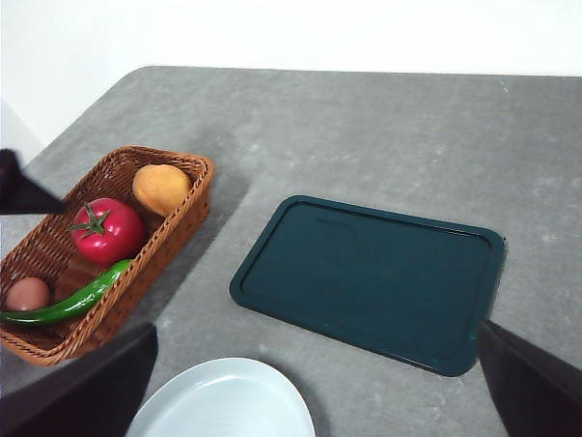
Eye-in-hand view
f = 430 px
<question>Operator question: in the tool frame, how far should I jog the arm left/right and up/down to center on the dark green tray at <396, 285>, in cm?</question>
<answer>8.1 right / 14.2 down</answer>
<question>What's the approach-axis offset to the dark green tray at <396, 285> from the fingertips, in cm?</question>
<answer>29.1</answer>
